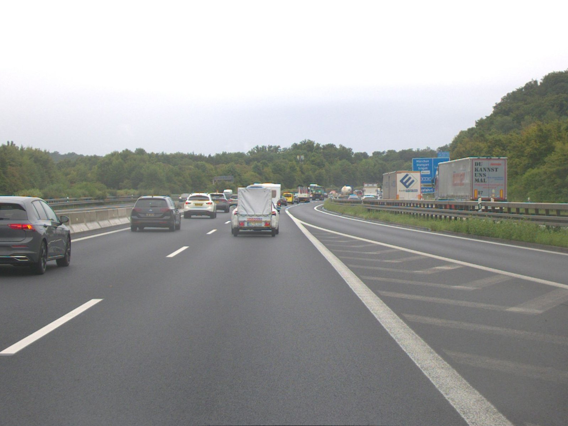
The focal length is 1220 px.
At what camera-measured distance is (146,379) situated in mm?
9993

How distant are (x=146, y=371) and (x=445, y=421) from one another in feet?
10.6

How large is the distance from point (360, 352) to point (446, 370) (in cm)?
142

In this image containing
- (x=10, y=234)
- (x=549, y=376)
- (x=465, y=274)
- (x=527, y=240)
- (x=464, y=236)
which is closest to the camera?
(x=549, y=376)

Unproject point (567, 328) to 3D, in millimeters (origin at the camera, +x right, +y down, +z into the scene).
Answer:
(3261, 1324, 13991)

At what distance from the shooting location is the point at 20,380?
988cm

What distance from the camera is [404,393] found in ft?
30.6

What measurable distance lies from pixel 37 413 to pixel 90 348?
3.41 metres

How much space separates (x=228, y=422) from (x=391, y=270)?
55.1 ft

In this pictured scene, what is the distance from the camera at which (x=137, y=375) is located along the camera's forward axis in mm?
10190

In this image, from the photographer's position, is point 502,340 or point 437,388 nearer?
point 437,388

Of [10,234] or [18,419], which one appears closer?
[18,419]

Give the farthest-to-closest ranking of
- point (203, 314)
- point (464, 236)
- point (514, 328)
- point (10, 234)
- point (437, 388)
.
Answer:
point (464, 236), point (10, 234), point (203, 314), point (514, 328), point (437, 388)

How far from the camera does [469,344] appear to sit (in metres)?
12.4

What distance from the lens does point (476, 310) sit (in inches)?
632

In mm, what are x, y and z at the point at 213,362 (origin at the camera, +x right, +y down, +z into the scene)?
(-636, 1345, 11033)

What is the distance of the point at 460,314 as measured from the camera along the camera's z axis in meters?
15.7

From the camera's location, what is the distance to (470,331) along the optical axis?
44.9 feet

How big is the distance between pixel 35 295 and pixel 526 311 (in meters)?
7.08

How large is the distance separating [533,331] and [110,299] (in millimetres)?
6422

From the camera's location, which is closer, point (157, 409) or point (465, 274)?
point (157, 409)

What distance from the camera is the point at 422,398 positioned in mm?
9116

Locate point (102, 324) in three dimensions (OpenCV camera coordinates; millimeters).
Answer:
(-2084, 1274, 14013)
